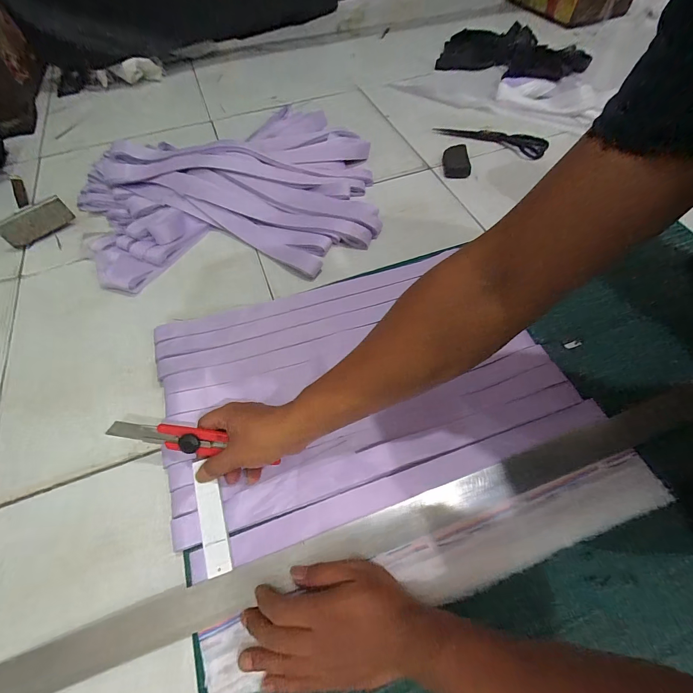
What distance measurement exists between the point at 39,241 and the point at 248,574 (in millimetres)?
676

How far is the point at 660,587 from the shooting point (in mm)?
341

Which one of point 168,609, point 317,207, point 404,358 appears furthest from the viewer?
point 317,207

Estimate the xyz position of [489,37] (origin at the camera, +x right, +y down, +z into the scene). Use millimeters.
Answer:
(423, -916, 1012)

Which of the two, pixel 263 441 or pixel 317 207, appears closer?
pixel 263 441

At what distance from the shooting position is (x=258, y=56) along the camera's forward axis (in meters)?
1.030

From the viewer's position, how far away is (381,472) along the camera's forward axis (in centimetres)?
38.7

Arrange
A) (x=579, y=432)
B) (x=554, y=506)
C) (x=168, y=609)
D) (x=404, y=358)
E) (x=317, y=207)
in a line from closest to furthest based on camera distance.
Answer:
(x=404, y=358) → (x=168, y=609) → (x=554, y=506) → (x=579, y=432) → (x=317, y=207)

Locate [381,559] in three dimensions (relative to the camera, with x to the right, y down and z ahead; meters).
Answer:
(0.036, 0.219, 0.351)

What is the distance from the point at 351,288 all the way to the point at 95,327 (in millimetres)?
395

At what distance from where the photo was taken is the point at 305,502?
0.382 m

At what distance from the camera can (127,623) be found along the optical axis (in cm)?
33.5

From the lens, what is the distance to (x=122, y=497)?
1.312 ft

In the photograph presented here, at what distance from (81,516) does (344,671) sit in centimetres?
32.7

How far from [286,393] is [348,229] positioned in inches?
12.22

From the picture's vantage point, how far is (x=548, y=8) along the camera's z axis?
1.052 m

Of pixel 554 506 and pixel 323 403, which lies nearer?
pixel 323 403

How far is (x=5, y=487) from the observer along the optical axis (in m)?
0.403

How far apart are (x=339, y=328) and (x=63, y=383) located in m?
0.385

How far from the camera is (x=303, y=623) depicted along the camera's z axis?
0.297 metres

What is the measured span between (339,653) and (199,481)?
0.211 meters

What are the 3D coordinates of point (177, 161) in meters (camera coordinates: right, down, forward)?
(-0.299, -0.327, 0.603)

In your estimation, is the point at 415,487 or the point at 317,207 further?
the point at 317,207
